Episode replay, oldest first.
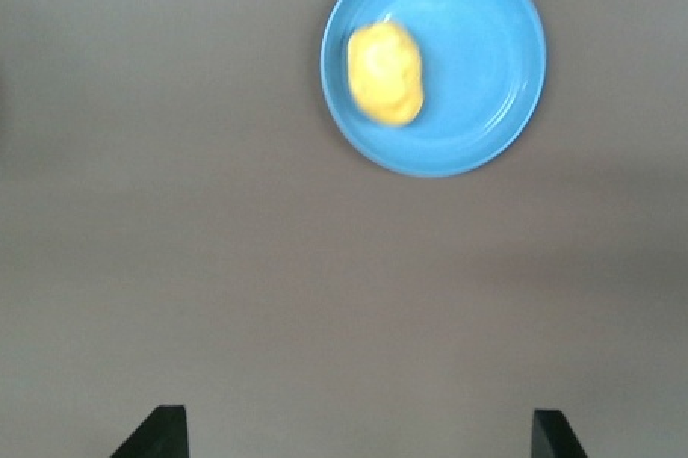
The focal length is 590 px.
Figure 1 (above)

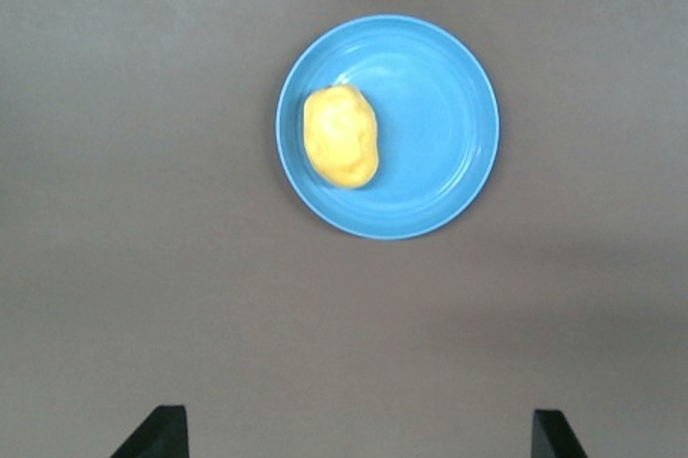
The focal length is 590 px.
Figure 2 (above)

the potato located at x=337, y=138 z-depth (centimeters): 49.1
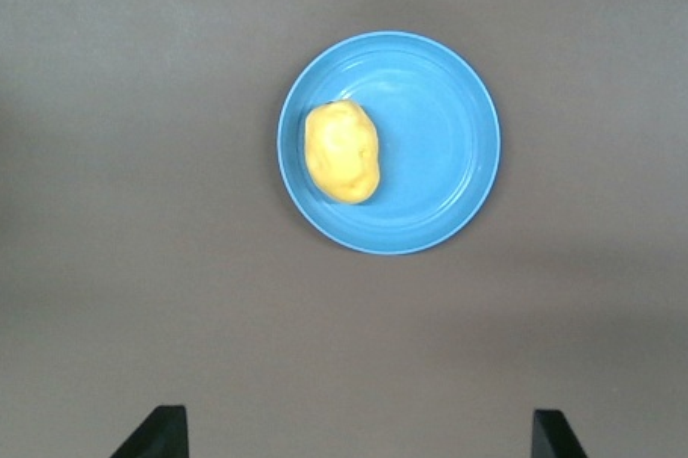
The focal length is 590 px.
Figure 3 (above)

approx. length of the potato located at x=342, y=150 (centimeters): 8.9
